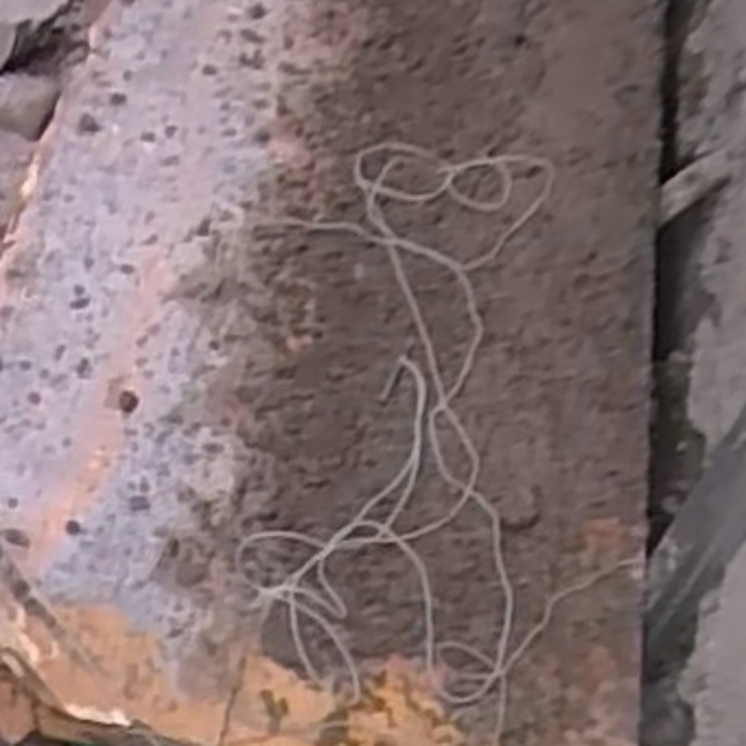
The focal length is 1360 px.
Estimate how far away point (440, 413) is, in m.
0.742
